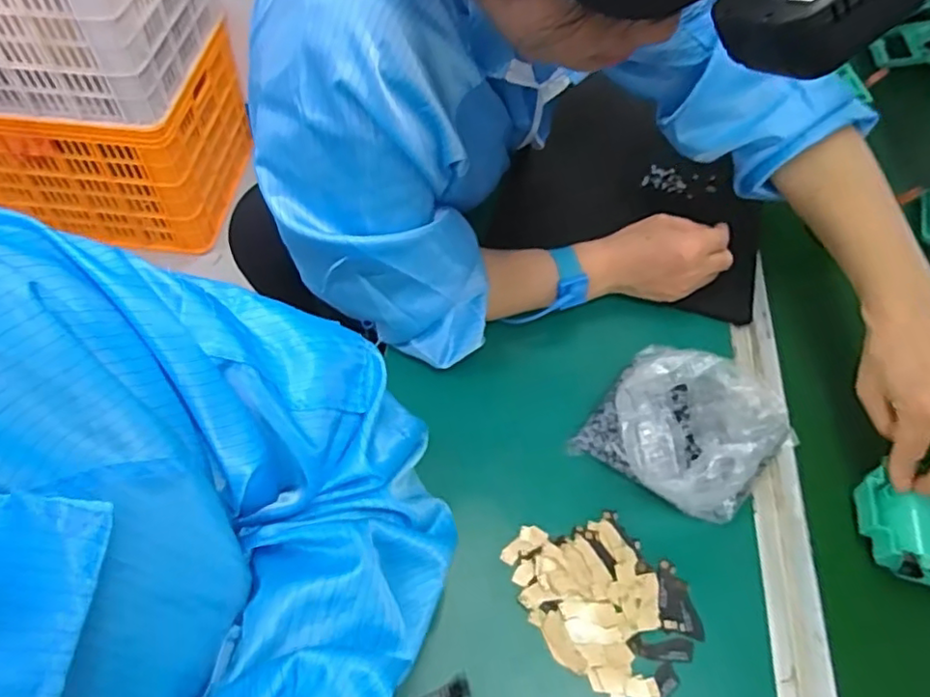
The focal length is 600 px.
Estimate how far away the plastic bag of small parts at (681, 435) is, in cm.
46.0
